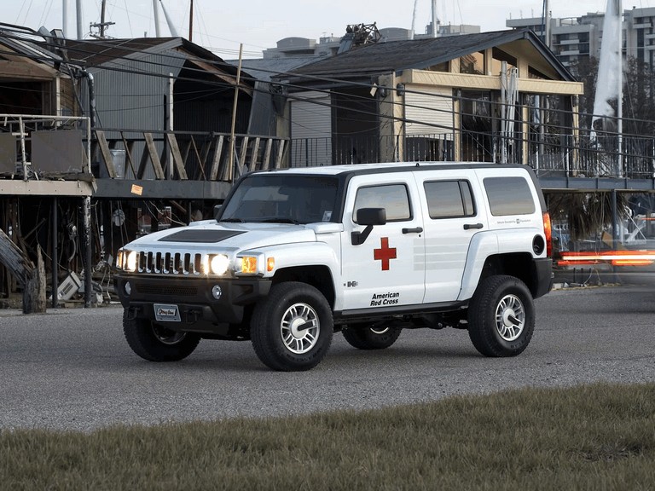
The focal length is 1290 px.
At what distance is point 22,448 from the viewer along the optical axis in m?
7.55

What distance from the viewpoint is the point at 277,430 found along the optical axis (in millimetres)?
8305

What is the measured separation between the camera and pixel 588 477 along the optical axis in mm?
6805

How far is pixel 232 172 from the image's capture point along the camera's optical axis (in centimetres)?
2906

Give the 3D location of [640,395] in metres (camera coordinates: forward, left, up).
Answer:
(9.90, -2.40, -1.15)

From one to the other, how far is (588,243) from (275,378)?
18.6 meters

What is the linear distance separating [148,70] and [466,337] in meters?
16.6

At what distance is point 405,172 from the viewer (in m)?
13.7

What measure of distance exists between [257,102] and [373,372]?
21.5 meters

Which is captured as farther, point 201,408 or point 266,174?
point 266,174

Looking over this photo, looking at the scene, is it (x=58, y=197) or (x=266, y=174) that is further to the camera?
(x=58, y=197)

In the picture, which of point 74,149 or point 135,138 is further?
point 135,138

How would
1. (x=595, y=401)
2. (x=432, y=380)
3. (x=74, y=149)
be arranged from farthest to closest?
(x=74, y=149), (x=432, y=380), (x=595, y=401)

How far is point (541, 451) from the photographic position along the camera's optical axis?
760cm

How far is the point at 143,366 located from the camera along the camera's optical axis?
13250 mm

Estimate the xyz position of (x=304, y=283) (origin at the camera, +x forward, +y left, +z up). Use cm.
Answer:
(1271, 23, -37)

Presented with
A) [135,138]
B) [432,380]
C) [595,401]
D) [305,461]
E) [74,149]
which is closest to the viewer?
[305,461]

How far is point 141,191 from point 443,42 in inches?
484

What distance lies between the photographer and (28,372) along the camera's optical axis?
12859 mm

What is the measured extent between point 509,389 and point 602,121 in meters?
37.4

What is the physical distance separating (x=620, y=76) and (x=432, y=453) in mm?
43289

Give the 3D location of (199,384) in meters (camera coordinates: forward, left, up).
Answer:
(11.79, 1.17, -1.27)

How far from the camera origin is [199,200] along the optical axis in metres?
29.7
